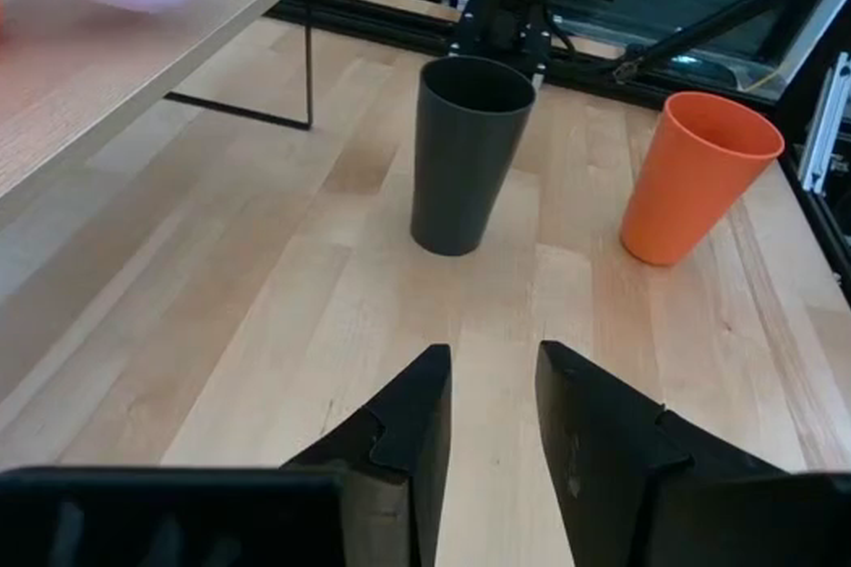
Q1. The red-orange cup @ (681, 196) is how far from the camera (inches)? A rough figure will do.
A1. The depth is 15in.

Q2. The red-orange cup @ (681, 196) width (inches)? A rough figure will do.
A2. It measures about 3in.

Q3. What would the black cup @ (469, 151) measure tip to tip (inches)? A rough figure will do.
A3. Estimated 6in.

